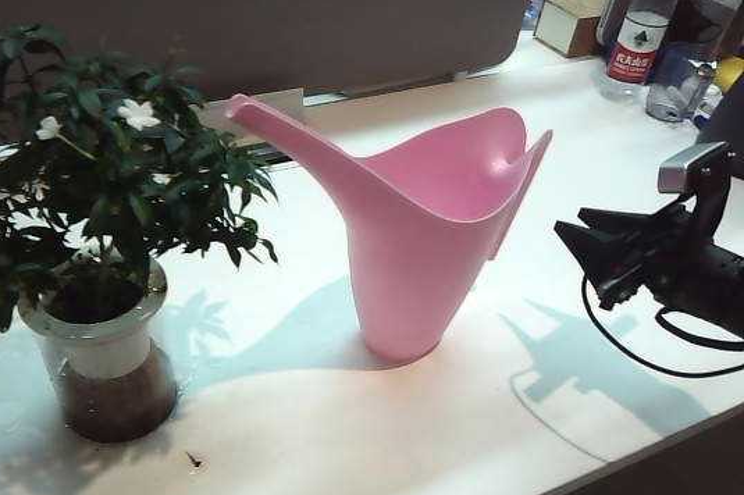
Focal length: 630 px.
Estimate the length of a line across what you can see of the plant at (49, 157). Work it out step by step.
True size ≈ 20.1 cm
Endpoints: (25, 26), (80, 320)
Size in pixels = √((80 − 25)² + (320 − 26)²) = 299 px
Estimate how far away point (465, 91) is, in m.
1.09
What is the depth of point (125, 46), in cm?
80.2
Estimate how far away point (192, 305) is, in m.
0.68
